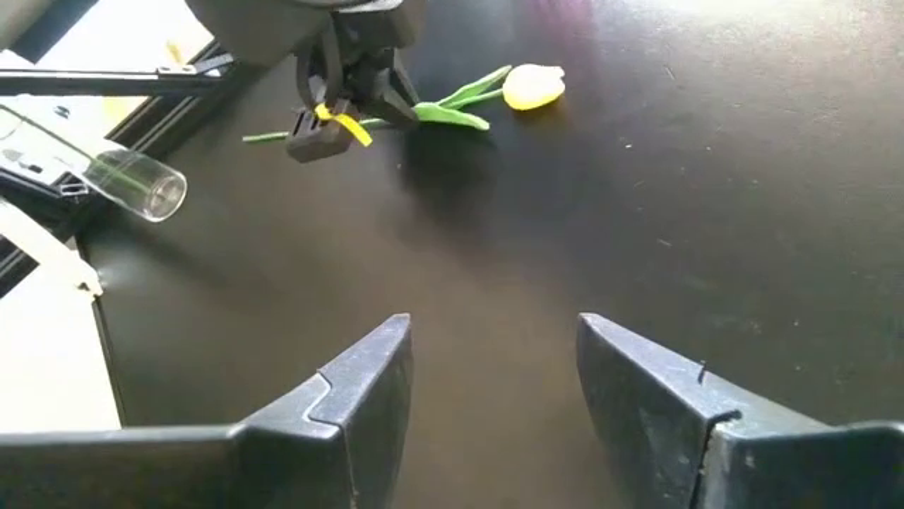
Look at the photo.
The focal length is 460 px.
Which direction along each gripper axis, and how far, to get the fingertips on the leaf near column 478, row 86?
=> 0.4 centimetres right, 5.3 centimetres up, 33.2 centimetres forward
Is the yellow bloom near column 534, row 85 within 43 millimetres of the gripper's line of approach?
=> no
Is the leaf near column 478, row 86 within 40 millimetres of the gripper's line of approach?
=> no
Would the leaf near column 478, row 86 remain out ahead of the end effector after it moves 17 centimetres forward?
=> yes
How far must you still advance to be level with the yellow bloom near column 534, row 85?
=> roughly 29.8 centimetres
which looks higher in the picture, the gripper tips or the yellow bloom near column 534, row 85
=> the yellow bloom near column 534, row 85
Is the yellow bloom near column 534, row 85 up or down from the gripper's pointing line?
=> up
